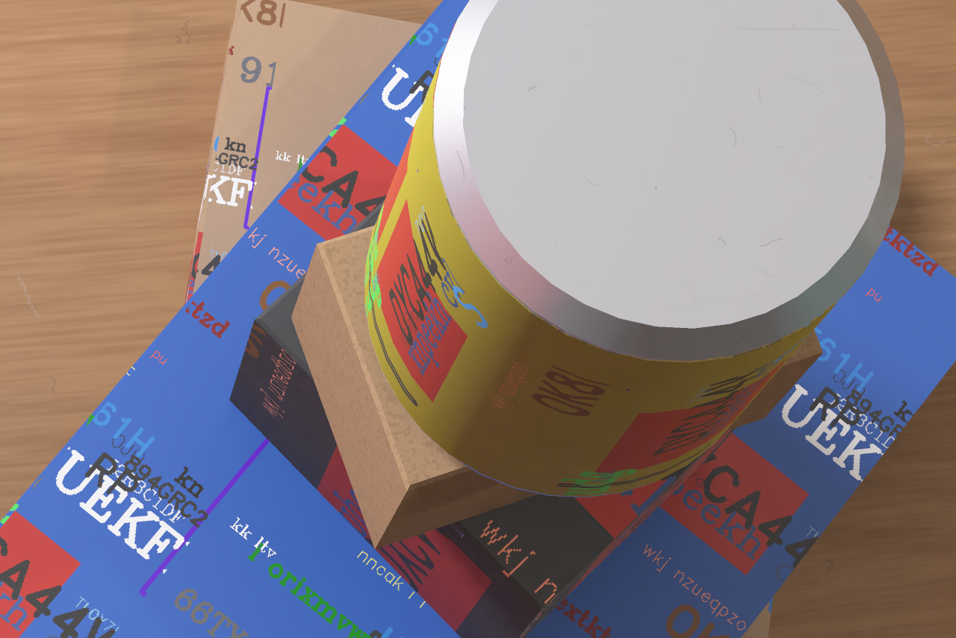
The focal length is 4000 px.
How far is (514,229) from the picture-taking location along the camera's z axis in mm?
606

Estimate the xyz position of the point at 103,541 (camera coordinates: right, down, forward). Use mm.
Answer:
(-77, 46, 823)

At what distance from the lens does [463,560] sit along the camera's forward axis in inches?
30.66

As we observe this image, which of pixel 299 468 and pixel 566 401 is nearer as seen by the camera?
pixel 566 401

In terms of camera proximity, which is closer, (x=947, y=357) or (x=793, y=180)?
(x=793, y=180)

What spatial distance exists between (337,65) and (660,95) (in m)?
0.273

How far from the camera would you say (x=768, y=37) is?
2.030ft

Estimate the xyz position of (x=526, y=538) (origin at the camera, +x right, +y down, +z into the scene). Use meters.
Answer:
(0.009, 0.042, 0.764)

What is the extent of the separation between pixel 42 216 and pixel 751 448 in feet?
0.551

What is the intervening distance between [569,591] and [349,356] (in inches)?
4.56

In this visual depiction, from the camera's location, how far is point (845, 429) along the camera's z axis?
2.790 ft

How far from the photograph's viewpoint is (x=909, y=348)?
85.7 cm

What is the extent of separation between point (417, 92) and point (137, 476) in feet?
0.339

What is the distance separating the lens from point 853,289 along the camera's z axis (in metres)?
0.858

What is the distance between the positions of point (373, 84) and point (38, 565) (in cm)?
12.7

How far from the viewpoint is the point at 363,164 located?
0.851 metres

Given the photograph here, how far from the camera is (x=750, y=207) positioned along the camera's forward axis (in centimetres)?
61.2

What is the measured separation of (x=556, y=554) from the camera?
0.764 metres

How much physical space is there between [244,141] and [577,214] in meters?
0.274

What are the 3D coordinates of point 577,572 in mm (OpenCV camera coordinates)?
(19, 48, 764)
